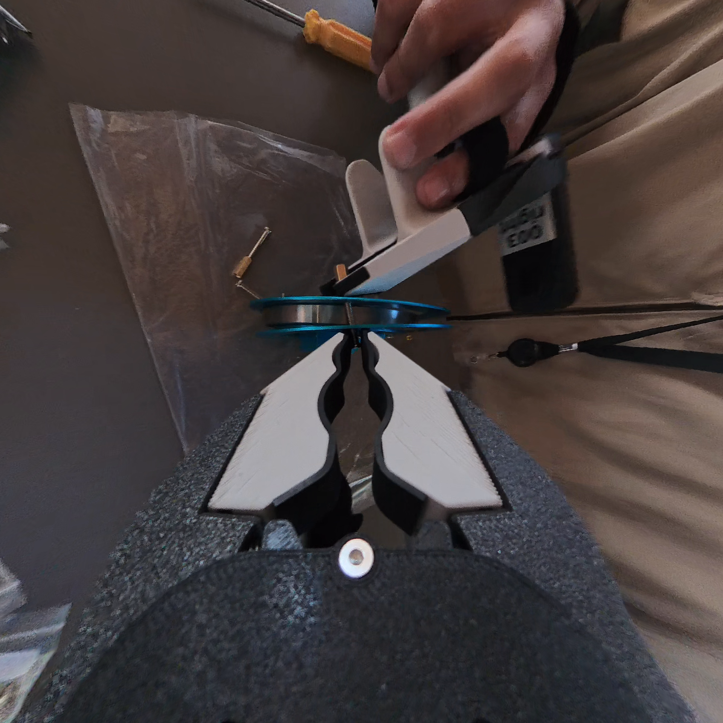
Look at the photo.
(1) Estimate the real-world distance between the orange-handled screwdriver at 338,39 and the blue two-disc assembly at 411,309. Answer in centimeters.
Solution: 23.8 cm
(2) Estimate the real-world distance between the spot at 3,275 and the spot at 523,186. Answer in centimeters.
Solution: 25.3 cm
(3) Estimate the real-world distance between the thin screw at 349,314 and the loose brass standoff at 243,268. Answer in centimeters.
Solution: 11.0 cm
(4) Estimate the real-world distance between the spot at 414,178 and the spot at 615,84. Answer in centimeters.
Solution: 28.0 cm
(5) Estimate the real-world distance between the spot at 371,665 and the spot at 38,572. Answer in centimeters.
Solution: 21.9 cm
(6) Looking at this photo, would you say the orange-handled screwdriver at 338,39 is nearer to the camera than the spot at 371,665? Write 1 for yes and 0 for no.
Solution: 0
